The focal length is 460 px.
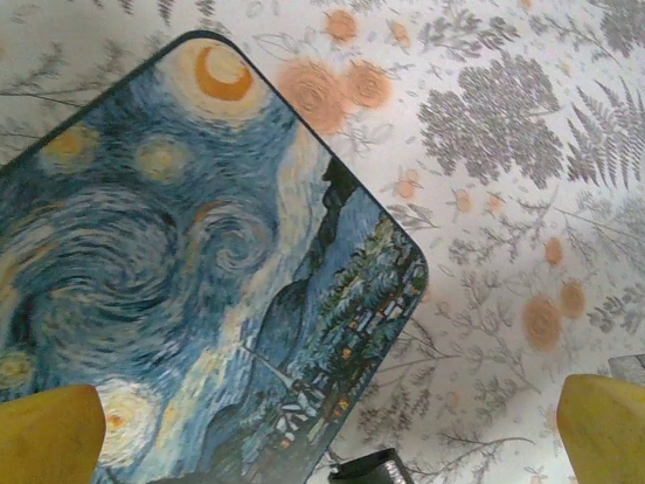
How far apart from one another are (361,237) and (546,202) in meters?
0.233

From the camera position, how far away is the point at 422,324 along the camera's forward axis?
0.271 m

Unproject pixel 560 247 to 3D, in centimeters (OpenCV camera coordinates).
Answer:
(17.9, 0.4, 34.2)

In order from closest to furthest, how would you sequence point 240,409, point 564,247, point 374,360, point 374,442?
point 240,409, point 374,360, point 374,442, point 564,247

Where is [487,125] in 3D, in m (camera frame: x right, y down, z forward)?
(0.118, -0.083, 0.324)

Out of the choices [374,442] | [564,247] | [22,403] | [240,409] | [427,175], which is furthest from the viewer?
[564,247]

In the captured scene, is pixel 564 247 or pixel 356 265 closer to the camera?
pixel 356 265

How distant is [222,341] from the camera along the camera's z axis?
14.1cm

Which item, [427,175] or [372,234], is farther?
[427,175]

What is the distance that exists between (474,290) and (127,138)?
0.762 feet

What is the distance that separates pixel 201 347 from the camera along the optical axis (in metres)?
0.138

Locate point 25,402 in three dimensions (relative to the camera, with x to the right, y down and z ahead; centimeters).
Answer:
(-5.1, 2.7, 7.7)

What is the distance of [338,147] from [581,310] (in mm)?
229

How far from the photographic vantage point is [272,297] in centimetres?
15.0

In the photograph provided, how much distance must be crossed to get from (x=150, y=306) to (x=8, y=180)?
5.0 cm

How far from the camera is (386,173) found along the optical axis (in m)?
0.275

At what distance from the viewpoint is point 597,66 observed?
40.4cm

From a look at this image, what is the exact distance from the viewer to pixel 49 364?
0.119m

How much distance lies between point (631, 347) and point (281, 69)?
1.137 feet

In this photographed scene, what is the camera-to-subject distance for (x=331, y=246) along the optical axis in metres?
0.163

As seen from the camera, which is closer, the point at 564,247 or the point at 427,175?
the point at 427,175

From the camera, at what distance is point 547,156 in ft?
1.151

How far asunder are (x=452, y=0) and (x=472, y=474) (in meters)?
0.319
